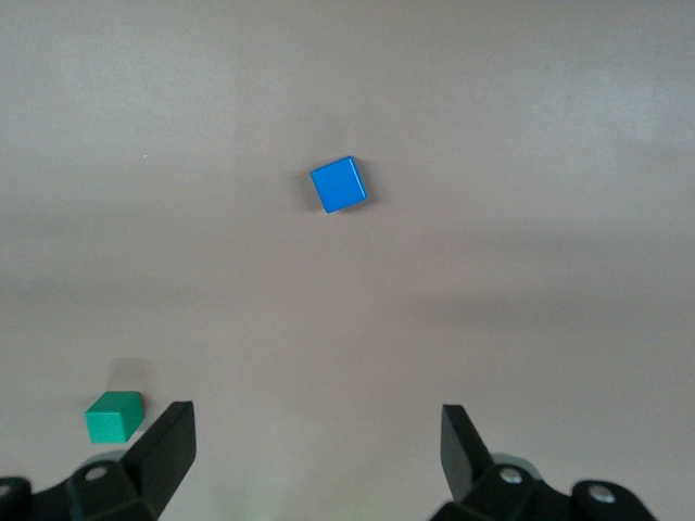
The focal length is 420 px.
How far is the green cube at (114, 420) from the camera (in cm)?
55.2
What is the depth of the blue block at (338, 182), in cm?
45.5
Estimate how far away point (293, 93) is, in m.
0.483
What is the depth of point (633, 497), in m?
0.095
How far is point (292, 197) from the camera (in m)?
0.516
